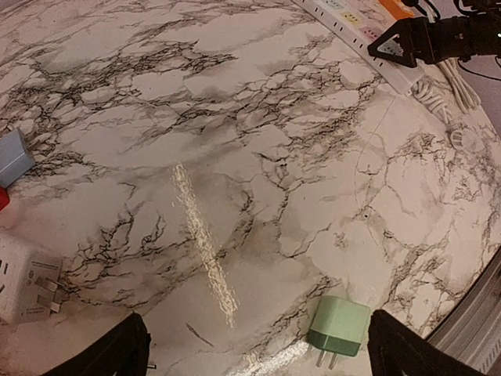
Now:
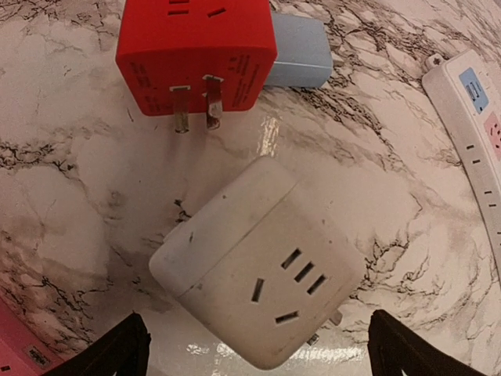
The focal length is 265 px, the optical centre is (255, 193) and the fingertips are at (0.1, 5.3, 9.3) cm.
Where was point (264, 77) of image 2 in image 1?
out of view
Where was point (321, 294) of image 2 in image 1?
[10, 272]
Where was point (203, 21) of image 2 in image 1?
out of view
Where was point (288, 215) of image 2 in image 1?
out of view
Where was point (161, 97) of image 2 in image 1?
out of view
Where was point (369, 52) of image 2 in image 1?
[68, 112]
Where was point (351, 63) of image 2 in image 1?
[56, 130]
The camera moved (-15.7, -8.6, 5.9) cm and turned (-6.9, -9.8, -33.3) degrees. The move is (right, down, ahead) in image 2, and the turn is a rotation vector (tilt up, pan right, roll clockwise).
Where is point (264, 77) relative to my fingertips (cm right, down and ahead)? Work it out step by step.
Same point in image 1: out of view, so can't triangulate
Estimated depth ~ 10.6 cm
Right of the camera ~ 0.4 cm
Down from the camera ~ -4.9 cm
Offset = (right, down, depth) - fingertips = (0.4, -4.9, 10.6) - (0.1, 5.3, 9.3) = (0.3, -10.2, 1.3) cm
Between the fingers? no
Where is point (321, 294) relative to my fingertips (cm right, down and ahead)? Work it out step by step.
Same point in image 1: (10, 272)
Lens distortion: too large to triangulate
Estimated depth ~ 8.1 cm
Right of the camera ~ 2.2 cm
Down from the camera ~ 3.3 cm
Offset = (right, down, depth) - fingertips = (2.2, 3.3, 8.1) - (0.1, 5.3, 9.3) = (2.1, -2.0, -1.2) cm
Between the fingers? no
